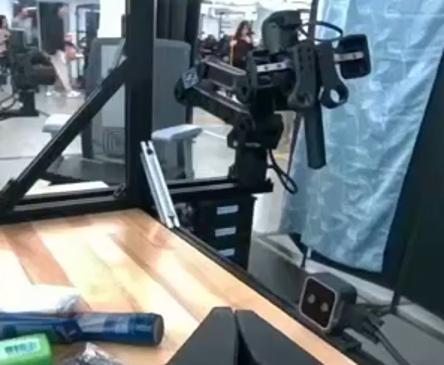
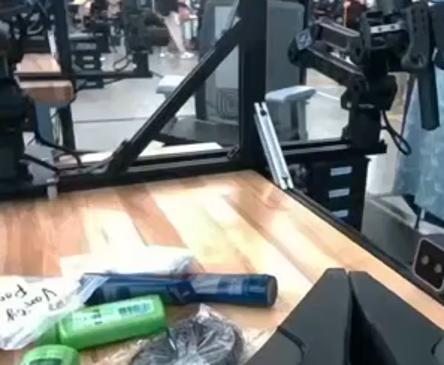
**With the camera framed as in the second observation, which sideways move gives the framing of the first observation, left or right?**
right

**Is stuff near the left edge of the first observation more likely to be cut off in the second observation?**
no

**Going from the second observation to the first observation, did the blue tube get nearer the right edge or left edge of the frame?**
left edge

